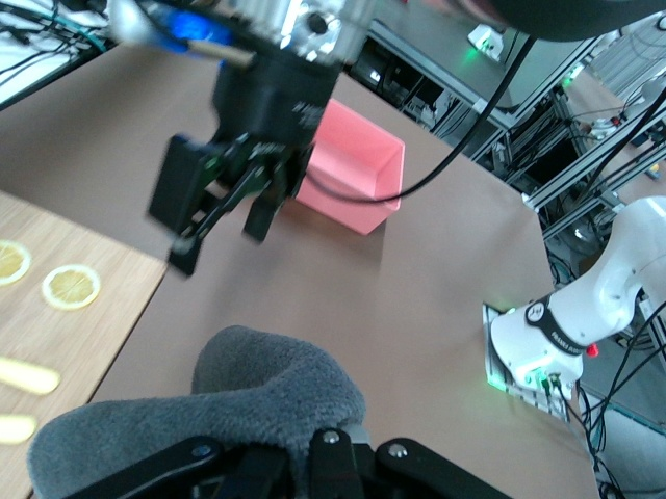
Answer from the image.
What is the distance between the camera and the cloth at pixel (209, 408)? About 0.121 m from the camera.
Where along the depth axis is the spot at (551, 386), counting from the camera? About 0.821 m from the camera.
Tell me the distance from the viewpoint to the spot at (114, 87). Its depth is about 0.741 m.
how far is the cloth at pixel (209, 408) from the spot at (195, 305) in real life It's about 0.493 m.
